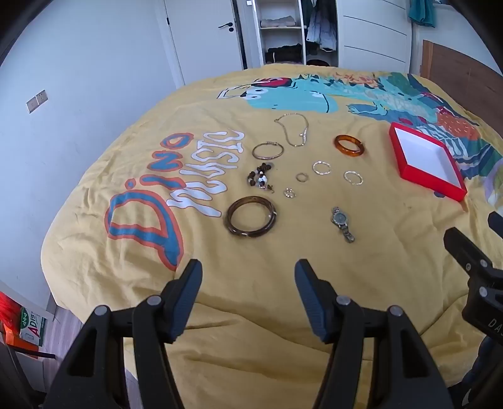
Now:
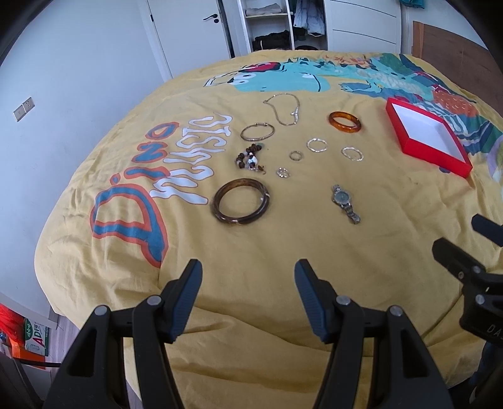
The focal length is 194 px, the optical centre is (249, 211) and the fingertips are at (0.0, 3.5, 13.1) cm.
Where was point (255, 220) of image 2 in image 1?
[263, 234]
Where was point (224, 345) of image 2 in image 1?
[234, 339]
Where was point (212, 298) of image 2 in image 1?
[223, 299]
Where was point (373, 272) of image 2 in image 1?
[364, 288]
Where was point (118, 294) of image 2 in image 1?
[137, 293]
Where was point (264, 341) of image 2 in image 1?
[268, 338]
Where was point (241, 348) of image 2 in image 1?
[249, 343]
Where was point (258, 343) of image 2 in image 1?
[263, 340]
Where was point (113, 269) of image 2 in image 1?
[130, 270]
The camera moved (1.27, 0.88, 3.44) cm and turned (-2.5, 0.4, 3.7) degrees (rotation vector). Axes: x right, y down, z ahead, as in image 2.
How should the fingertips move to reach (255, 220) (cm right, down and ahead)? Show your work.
In image 1: (263, 234)
Lens distortion: small
Corrected for the turn = (263, 234) rotated by (2.5, -0.4, -3.7) degrees = (263, 225)
Parallax in x = 263 - 255 = 8 px, too small to triangulate
Depth by eye ≈ 23.7 cm
Right of the camera = (x - centre x) × depth / focal length = (255 - 249) × 23.7 / 194 = 0.7 cm
Down from the camera = (y - centre y) × depth / focal length = (220 - 211) × 23.7 / 194 = 1.1 cm
Offset = (right, down, depth) - fingertips = (0.7, 1.1, 23.7) - (0.0, 3.5, 13.1) = (0.7, -2.4, 10.6) cm
Between the fingers? no
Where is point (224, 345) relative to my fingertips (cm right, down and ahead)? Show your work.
In image 1: (234, 339)
Lens distortion: too large to triangulate
Depth by eye ≈ 13.9 cm
Right of the camera ≈ -2.2 cm
Down from the camera ≈ 11.7 cm
Offset = (right, down, depth) - fingertips = (-2.2, 11.7, 13.9) - (0.0, 3.5, 13.1) = (-2.2, 8.2, 0.8) cm
Between the fingers? no
